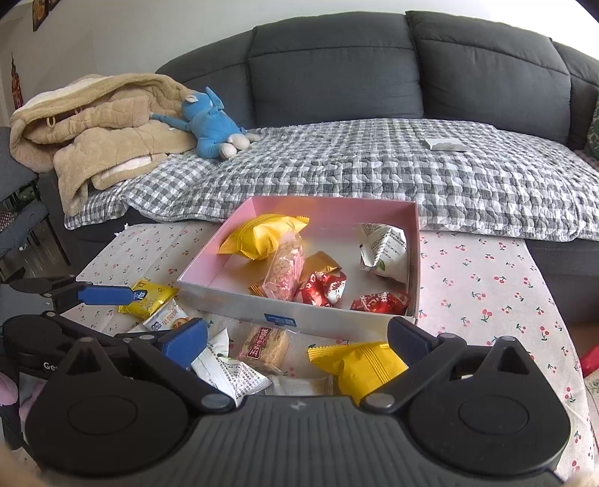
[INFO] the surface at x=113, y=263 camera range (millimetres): 450
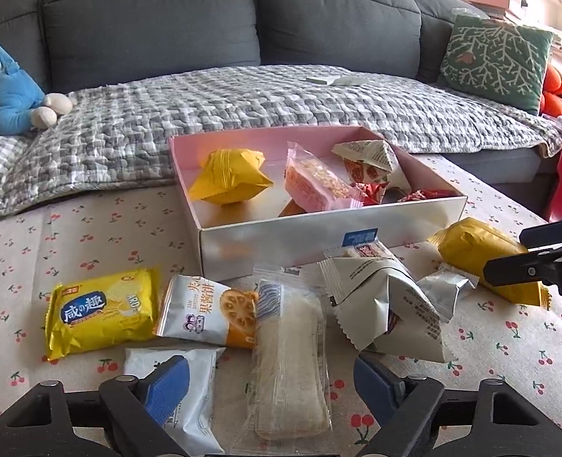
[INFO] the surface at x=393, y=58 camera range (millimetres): 1015
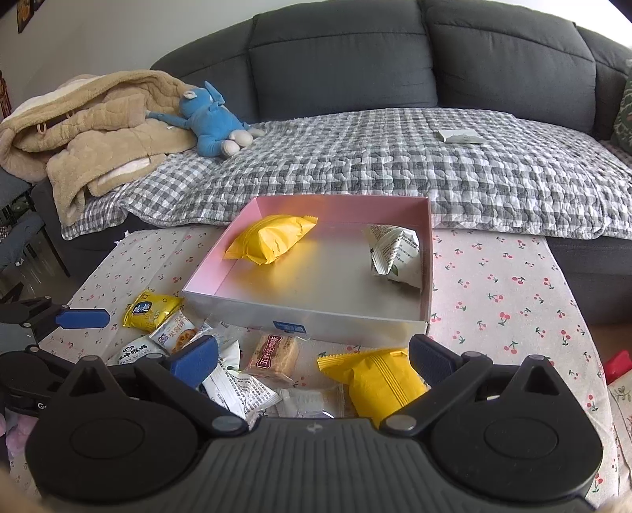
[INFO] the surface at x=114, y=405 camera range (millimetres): 51
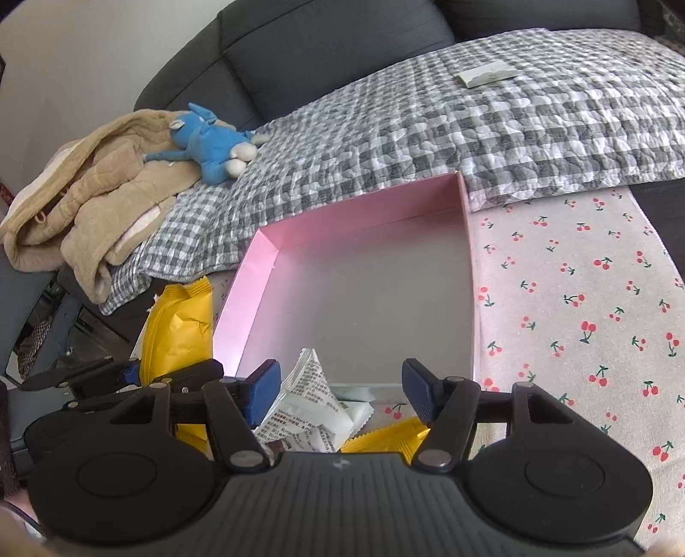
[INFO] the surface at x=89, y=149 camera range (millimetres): 669
